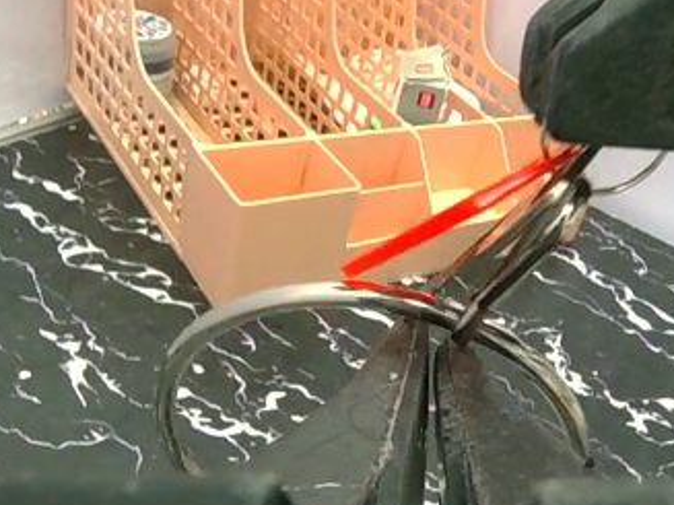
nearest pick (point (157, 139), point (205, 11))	point (157, 139)
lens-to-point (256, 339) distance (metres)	0.508
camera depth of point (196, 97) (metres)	0.699
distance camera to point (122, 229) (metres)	0.573
